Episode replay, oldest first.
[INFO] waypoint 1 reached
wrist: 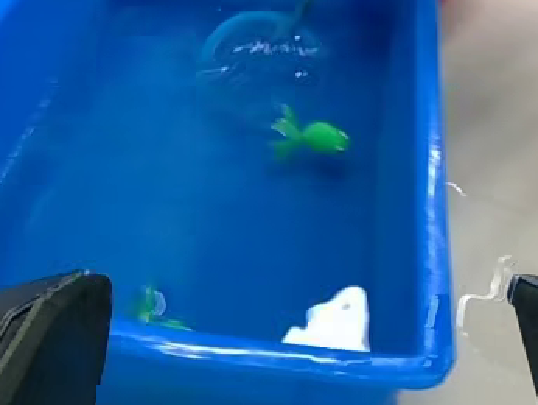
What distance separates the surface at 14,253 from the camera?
around 255mm
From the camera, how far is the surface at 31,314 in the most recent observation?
around 73mm
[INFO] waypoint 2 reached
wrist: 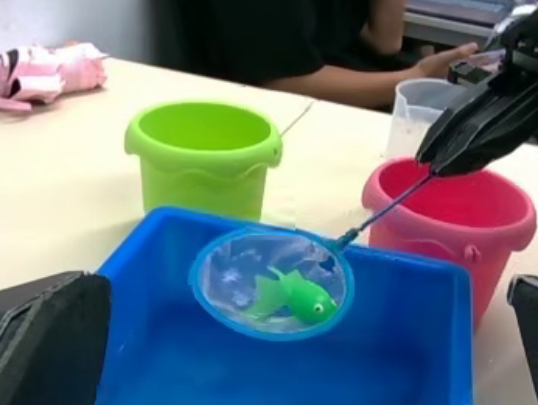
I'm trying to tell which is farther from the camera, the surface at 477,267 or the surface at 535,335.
the surface at 477,267
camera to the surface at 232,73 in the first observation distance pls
around 337mm
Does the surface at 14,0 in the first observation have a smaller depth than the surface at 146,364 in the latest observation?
yes
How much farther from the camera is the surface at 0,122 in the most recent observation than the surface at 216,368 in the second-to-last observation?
512mm
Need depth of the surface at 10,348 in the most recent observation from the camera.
around 67mm
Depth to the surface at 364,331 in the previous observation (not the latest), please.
around 227mm
